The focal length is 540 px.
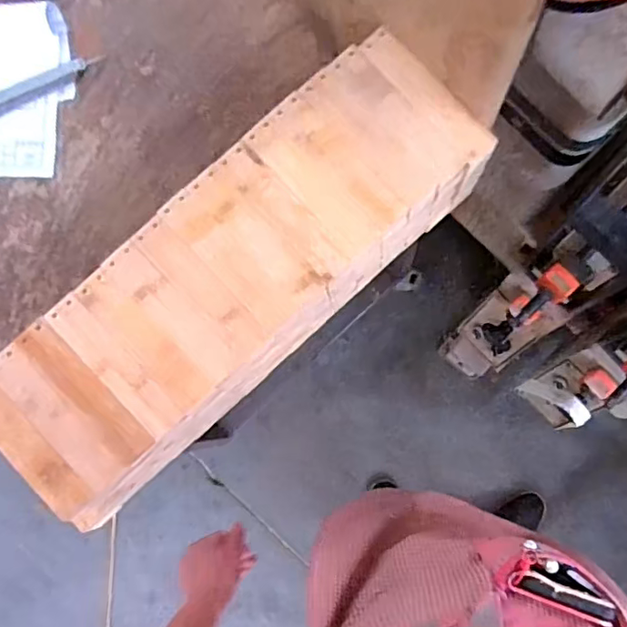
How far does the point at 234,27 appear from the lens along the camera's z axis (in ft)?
2.798

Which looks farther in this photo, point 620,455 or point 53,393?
point 620,455

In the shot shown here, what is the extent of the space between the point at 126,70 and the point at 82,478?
0.584 m

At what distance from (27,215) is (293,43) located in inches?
17.76

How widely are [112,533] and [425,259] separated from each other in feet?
3.418

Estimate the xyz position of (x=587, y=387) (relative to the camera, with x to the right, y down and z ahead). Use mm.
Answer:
(492, 133, 924)

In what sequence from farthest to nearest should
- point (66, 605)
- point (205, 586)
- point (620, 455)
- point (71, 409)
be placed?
1. point (66, 605)
2. point (620, 455)
3. point (71, 409)
4. point (205, 586)

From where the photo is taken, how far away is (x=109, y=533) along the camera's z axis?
4.481 ft

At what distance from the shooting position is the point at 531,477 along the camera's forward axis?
1.252 m

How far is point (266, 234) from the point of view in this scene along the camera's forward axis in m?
0.623

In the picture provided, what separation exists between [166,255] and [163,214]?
0.160 ft

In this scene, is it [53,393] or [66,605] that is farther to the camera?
[66,605]

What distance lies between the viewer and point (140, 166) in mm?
832

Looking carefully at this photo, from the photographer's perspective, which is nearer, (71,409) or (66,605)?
(71,409)

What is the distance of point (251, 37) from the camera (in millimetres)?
849

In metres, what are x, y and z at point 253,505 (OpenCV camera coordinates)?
(-0.155, 0.506, 1.385)

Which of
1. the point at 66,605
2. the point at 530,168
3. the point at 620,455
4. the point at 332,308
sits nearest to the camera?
the point at 332,308

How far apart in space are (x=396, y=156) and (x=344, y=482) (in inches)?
37.68

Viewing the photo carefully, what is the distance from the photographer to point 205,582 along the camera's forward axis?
55.4cm

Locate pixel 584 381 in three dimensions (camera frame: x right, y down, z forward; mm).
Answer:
(495, 125, 941)

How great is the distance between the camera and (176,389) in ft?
1.953

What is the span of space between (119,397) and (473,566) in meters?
0.405

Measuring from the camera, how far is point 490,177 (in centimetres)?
109.8
